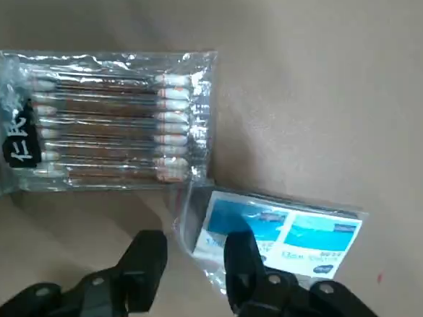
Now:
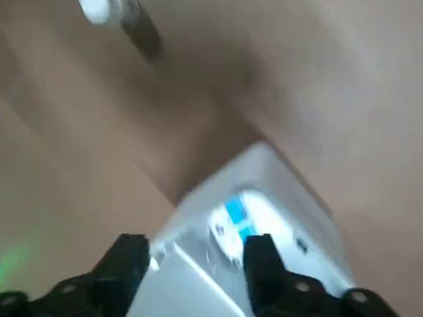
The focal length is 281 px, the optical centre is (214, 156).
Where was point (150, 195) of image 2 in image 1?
out of view
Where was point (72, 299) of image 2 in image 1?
on the gripper
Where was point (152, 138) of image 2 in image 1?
out of view
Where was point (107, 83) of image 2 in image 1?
out of view
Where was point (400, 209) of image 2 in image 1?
out of view
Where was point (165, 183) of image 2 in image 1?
out of view
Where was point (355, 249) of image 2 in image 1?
out of view
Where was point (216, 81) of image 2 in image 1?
out of view
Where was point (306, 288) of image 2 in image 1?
on the gripper
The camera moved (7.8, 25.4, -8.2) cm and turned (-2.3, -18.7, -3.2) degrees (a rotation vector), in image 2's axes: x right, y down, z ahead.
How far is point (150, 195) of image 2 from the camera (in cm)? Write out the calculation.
Same point in image 1: out of view, so can't triangulate
Depth by eye ≈ 37.5 cm
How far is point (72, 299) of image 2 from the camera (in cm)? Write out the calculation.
Same point in image 1: it moves with the camera, so can't triangulate
Depth by eye ≈ 9.0 cm
